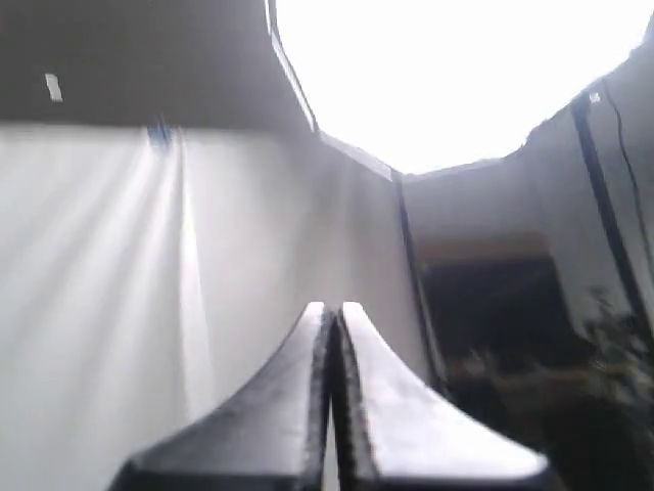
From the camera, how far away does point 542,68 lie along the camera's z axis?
125.1 cm

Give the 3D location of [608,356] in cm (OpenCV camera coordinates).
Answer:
(125.5, 58.4, 226.2)

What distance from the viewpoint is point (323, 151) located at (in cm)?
169.1

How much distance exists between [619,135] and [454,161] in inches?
36.22

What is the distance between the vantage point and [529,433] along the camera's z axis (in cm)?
230.4

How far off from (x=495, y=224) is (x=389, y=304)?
1.013m

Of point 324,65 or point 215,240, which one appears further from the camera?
point 324,65

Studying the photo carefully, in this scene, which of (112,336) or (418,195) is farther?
(418,195)

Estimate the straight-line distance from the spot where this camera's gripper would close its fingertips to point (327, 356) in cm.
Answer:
2.7

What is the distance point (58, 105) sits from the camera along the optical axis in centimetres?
169.1

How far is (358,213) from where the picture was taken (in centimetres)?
170.2

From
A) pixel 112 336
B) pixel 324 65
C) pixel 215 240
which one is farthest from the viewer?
pixel 324 65

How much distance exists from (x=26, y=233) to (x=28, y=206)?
0.059 m

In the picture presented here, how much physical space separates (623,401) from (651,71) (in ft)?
4.477

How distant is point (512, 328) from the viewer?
244.9 cm

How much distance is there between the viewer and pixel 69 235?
1.052m

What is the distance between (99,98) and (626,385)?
239.9cm

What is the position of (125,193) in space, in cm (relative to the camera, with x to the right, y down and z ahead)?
(-46.1, -7.1, 115.9)

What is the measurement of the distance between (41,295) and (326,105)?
103.8cm

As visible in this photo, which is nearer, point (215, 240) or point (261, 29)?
point (215, 240)

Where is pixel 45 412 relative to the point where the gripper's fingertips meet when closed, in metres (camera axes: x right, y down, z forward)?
(-0.514, 0.309, 0.808)

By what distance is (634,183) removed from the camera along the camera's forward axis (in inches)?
81.40

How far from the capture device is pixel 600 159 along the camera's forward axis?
211.6 centimetres

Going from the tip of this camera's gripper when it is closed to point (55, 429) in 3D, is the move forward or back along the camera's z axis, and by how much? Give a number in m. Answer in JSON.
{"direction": "forward", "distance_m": 0.803}

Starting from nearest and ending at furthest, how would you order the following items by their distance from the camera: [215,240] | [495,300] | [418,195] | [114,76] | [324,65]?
[215,240] < [324,65] < [114,76] < [418,195] < [495,300]

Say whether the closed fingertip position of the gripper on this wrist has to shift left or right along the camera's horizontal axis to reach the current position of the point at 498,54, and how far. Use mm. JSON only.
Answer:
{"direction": "right", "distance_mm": 433}

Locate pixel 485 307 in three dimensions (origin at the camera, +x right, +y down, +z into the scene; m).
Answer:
(0.772, 0.398, 2.445)
